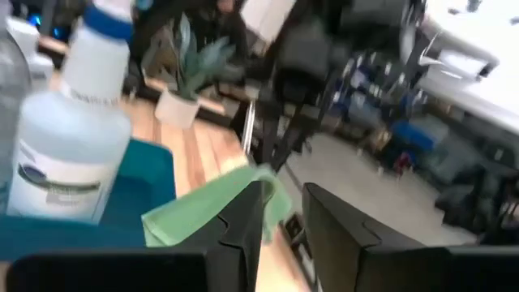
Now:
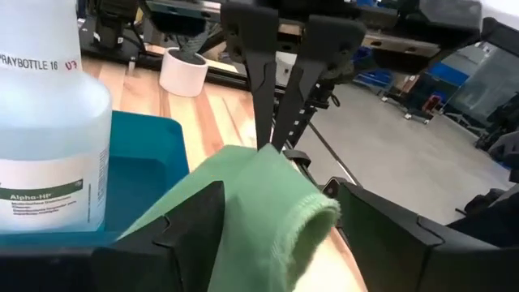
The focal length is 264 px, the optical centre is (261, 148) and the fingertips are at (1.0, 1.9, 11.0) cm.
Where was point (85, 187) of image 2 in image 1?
[99, 191]
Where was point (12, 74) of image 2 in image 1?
[81, 105]
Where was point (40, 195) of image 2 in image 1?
[69, 191]
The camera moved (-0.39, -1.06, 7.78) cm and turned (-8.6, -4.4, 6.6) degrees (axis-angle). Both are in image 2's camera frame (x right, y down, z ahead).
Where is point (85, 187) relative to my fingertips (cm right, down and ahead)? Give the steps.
In image 1: (99, 191)
Lens distortion: small
With the camera's turn undone = (99, 191) rotated by (8.6, 4.4, -6.6) degrees = (132, 166)
Disparity in x = 132 - 85 = 47 px
Pixels from centre = 132 - 261 = -129 px
Depth = (focal length * move right - pixels from centre * move ahead) / disparity = (264 * (-0.39) - (-129) * 7.78) / 47 = (-102.96 - (-1003.62)) / 47 = 900.66 / 47 = 19.2 cm
Right of the camera ≈ -13.0 cm
Down from the camera ≈ 2.9 cm
From the fingertips = (right, down, depth) - fingertips = (-13.0, 2.9, 19.2) - (1.0, 1.9, 11.0) = (-14.0, 1.0, 8.2) cm
If I closed now, would that point be between the fingertips? no
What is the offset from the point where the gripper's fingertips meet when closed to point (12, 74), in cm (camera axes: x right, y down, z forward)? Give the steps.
In image 1: (81, 105)
Lens distortion: small
With the camera's turn undone = (81, 105) rotated by (8.6, 4.4, -6.6) degrees = (99, 86)
Disparity in x = 99 - 12 = 87 px
Pixels from centre = 99 - 261 = -162 px
Depth = (focal length * move right - pixels from centre * move ahead) / disparity = (264 * (-0.39) - (-162) * 7.78) / 87 = (-102.96 - (-1260.36)) / 87 = 1157.4 / 87 = 13.3 cm
Right of the camera ≈ -12.7 cm
Down from the camera ≈ -3.8 cm
From the fingertips = (right, down, depth) - fingertips = (-12.7, -3.8, 13.3) - (1.0, 1.9, 11.0) = (-13.7, -5.7, 2.3) cm
If I closed now, would that point be between the fingertips? no
